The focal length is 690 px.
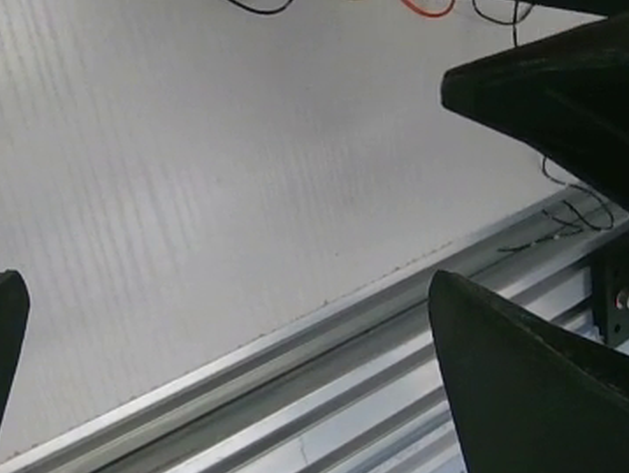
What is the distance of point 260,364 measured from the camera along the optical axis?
0.325 meters

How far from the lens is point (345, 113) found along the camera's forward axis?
31.6cm

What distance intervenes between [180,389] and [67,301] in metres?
0.069

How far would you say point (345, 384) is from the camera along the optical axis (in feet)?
1.178

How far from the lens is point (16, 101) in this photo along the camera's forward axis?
0.762 ft

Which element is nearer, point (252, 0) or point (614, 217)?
point (252, 0)

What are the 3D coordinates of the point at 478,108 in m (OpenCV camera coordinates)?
(0.046, -0.036, 0.202)

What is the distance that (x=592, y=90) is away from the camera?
17.7cm

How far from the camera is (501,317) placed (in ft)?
0.388

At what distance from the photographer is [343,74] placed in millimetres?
310

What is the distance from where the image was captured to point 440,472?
0.418 meters

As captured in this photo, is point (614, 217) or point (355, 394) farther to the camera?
point (614, 217)

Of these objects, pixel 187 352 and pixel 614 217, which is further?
pixel 614 217

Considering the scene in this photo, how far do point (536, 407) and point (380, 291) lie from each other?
254 millimetres

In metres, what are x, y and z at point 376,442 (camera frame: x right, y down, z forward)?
(0.031, 0.111, 0.383)

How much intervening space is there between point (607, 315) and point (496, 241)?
0.370 ft

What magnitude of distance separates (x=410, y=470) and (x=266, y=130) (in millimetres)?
220

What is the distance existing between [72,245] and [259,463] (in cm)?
15.0

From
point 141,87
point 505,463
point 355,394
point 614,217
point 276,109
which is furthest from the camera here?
point 614,217

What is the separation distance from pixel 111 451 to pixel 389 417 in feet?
0.514

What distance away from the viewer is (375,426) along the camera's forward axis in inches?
14.92

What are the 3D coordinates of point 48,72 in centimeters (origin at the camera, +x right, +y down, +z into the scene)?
(-9.6, -5.9, 23.6)

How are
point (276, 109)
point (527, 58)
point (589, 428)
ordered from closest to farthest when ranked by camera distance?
point (589, 428) < point (527, 58) < point (276, 109)
